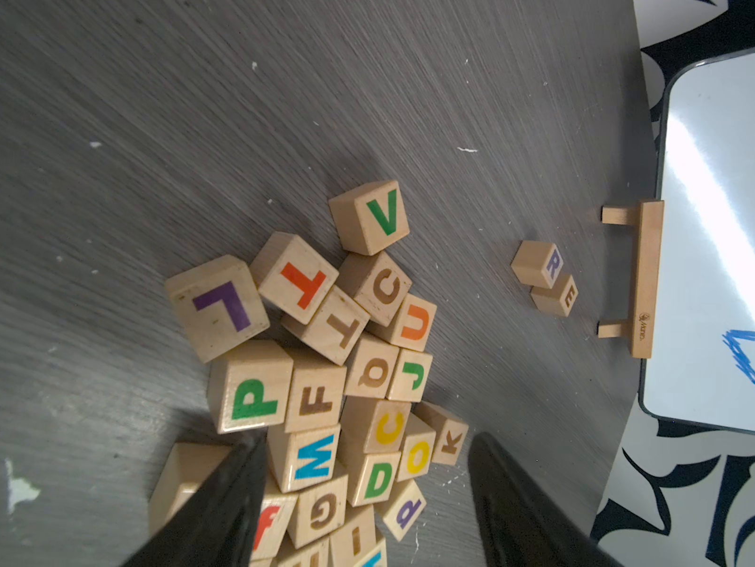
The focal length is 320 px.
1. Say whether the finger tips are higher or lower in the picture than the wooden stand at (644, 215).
lower
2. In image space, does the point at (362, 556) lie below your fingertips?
yes
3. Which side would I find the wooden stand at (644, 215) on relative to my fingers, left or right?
right
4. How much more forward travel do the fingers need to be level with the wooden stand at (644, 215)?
298 mm
